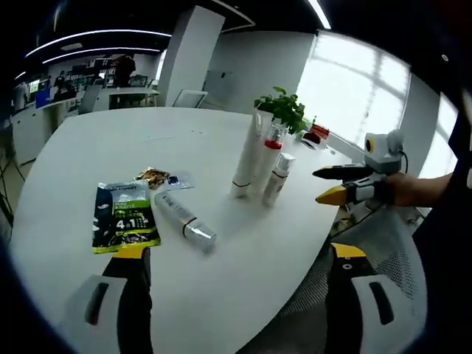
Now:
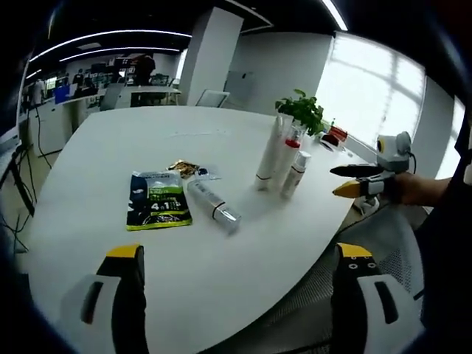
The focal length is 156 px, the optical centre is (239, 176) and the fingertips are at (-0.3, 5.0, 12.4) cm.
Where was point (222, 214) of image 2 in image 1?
[193, 232]
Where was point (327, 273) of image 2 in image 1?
[321, 278]
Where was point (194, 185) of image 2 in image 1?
[161, 198]
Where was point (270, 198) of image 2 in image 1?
[250, 206]
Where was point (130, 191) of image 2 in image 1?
[95, 207]
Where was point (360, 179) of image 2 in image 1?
[346, 184]
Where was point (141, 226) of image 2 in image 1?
[107, 247]
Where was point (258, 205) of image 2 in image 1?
[237, 216]
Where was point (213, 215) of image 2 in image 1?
[184, 233]
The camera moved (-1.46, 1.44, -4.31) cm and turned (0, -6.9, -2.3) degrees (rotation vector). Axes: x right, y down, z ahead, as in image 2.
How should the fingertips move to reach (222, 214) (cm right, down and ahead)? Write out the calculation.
In image 1: (193, 232)
Lens distortion: too large to triangulate
Estimated depth ≈ 25.7 cm
Right of the camera ≈ -2.9 cm
Down from the camera ≈ 6.4 cm
Offset = (right, down, depth) - fingertips = (-2.9, 6.4, 25.7) - (-0.3, 5.0, 12.4) = (-2.6, 1.4, 13.3) cm
Between the fingers? no
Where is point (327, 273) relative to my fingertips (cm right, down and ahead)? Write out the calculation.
In image 1: (321, 278)
Lens distortion: too large to triangulate
Estimated depth ≈ 20.5 cm
Right of the camera ≈ 15.5 cm
Down from the camera ≈ 17.3 cm
Offset = (right, down, depth) - fingertips = (15.5, 17.3, 20.5) - (-0.3, 5.0, 12.4) = (15.8, 12.3, 8.1) cm
Between the fingers? no
